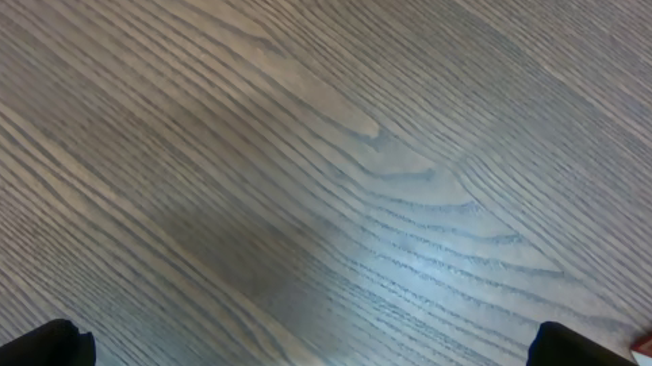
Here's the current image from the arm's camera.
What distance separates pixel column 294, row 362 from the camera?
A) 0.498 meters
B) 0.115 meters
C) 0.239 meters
C) 0.239 meters
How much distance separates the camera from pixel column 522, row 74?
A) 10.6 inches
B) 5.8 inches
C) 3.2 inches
A) 10.6 inches
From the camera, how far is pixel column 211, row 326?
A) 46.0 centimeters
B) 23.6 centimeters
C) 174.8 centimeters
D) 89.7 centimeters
B) 23.6 centimeters
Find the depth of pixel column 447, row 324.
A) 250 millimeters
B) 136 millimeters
A) 250 millimeters
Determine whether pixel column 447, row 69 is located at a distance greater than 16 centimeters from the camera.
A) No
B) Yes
B) Yes
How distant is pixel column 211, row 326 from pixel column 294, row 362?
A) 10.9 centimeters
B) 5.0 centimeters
B) 5.0 centimeters
